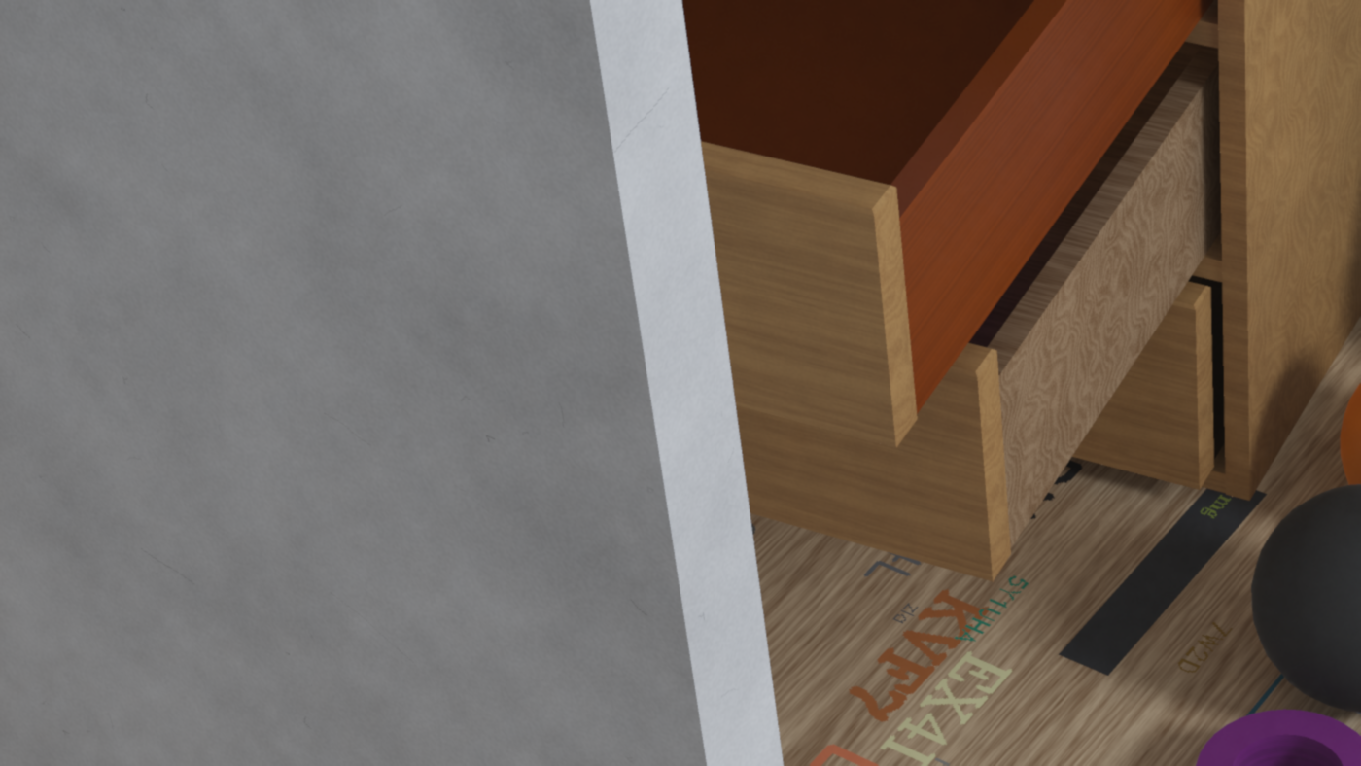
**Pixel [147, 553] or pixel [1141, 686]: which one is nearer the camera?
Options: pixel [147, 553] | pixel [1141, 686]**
pixel [147, 553]

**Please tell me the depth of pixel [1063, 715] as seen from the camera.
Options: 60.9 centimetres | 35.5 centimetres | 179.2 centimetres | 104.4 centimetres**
104.4 centimetres

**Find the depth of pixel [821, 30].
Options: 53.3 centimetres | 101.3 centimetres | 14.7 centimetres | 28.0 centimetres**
101.3 centimetres

